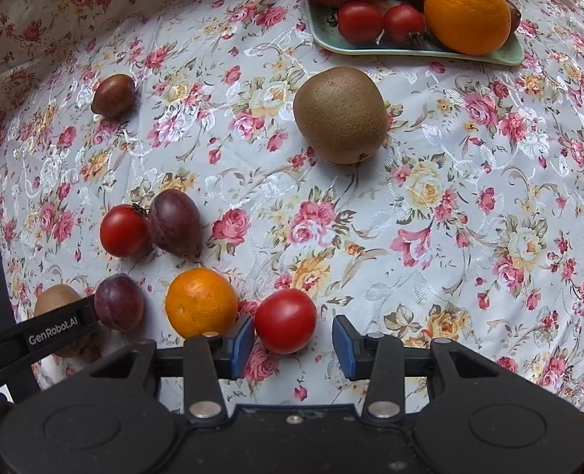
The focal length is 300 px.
Input: How far into the scene is the spot at (145, 322), counting from the camera?
Output: In this image, the depth of the spot at (145, 322) is roughly 180mm.
Input: is the spot at (270, 208) behind the spot at (170, 296) depth-wise
Write 1 for yes and 0 for no.
Output: 1
Input: What distance is there between the dark fruit seen at (113, 95) and the spot at (403, 273)?
Output: The distance from the dark fruit seen at (113, 95) to the spot at (403, 273) is 235mm.
Input: Where in the image can you see a green plate?
Output: (410, 51)
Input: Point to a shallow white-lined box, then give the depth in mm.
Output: I don't see any shallow white-lined box in this image.
Input: Where in the image can you see a red tomato?
Output: (286, 320)
